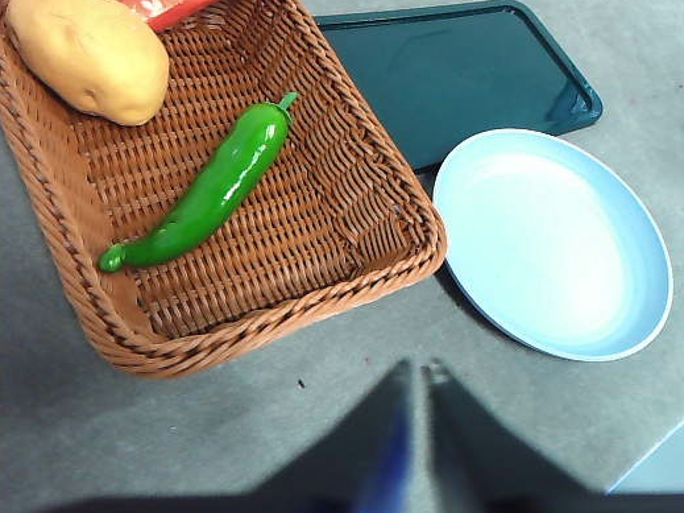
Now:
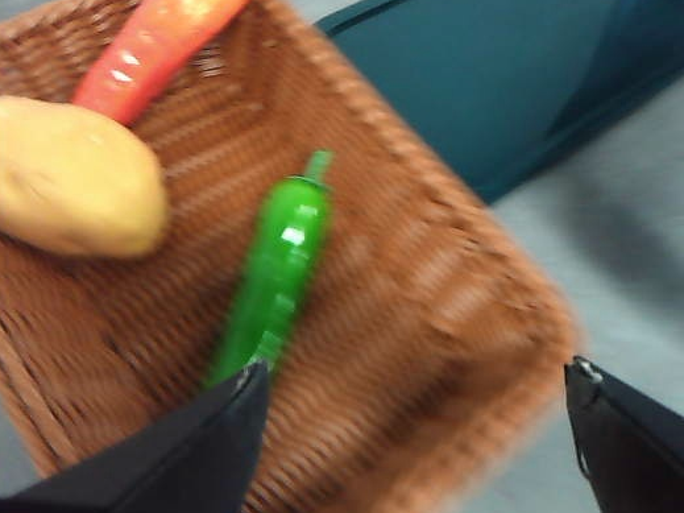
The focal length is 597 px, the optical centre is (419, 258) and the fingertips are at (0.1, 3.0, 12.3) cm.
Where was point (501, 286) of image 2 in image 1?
[399, 206]
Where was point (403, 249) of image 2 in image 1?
[333, 175]
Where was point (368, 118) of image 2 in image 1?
[330, 76]
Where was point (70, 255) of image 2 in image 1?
[83, 109]
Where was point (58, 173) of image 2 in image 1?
[101, 39]
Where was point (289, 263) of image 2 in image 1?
[250, 156]
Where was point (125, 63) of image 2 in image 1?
out of view
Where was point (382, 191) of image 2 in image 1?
[328, 131]
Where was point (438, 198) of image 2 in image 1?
[368, 139]
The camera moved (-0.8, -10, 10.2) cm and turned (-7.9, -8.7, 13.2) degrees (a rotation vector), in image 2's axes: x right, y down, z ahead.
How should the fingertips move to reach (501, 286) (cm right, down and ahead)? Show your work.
In image 1: (399, 206)
Lens distortion: small
Corrected for the turn = (399, 206) rotated by (7.9, 8.7, -13.2) degrees = (469, 117)
Shift in y = 117 - 286 = -169 px
Pixels from centre = 117 - 258 = -141 px
Depth = (focal length × move down - pixels from centre × move ahead) / shift = (597 × (-10) - (-141) × 10.2) / (-169) = (-5970 - (-1438.2)) / (-169) = -4531.8 / (-169) = 26.8 cm
Right of the camera = (x - centre x) × depth / focal length = (501 - 419) × 26.8 / 597 = 3.7 cm
Down from the camera = (y - centre y) × depth / focal length = (286 - 258) × 26.8 / 597 = 1.3 cm
Offset = (right, down, depth) - fingertips = (3.7, 1.3, 26.8) - (0.1, 3.0, 12.3) = (3.6, -1.7, 14.5) cm
If I closed now, would that point be between the fingertips? no
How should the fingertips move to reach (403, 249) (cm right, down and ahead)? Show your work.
In image 1: (333, 175)
Lens distortion: small
Corrected for the turn = (333, 175) rotated by (7.9, 8.7, -13.2) degrees = (396, 103)
Shift in y = 103 - 249 = -146 px
Pixels from centre = 103 - 258 = -155 px
Depth = (focal length × move down - pixels from centre × move ahead) / shift = (597 × (-10) - (-155) × 10.2) / (-146) = (-5970 - (-1581)) / (-146) = -4389 / (-146) = 30.1 cm
Right of the camera = (x - centre x) × depth / focal length = (403 - 419) × 30.1 / 597 = -0.8 cm
Down from the camera = (y - centre y) × depth / focal length = (249 - 258) × 30.1 / 597 = -0.5 cm
Offset = (right, down, depth) - fingertips = (-0.8, -0.5, 30.1) - (0.1, 3.0, 12.3) = (-0.9, -3.5, 17.8) cm
If I closed now, would that point be between the fingertips? no
